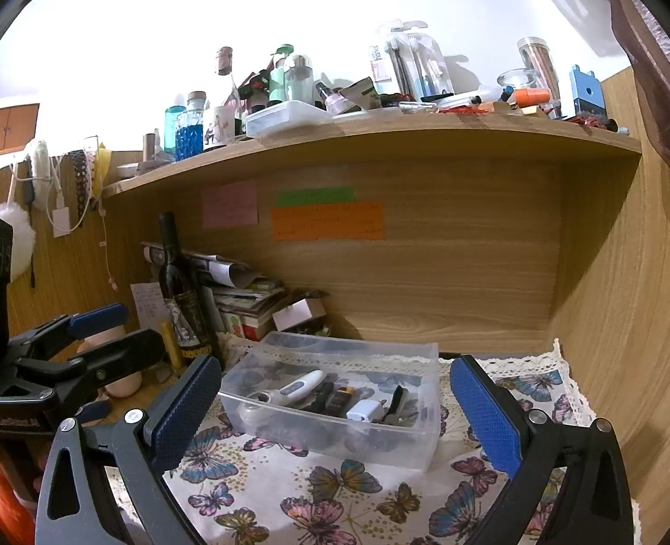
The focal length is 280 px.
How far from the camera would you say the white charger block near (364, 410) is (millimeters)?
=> Relative to the camera, the white charger block near (364, 410) sits at a depth of 278 millimeters.
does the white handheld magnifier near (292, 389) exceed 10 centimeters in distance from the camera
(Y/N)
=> Y
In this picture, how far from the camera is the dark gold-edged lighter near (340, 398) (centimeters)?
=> The estimated depth of the dark gold-edged lighter near (340, 398) from the camera is 33.4 centimeters.
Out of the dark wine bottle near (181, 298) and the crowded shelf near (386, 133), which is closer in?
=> When the dark wine bottle near (181, 298) and the crowded shelf near (386, 133) are compared by distance to the camera, the closer is the crowded shelf.
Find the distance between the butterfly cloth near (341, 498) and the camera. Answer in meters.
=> From the viewpoint of this photo, the butterfly cloth near (341, 498) is 0.198 meters away.
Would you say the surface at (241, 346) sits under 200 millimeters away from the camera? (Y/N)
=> N
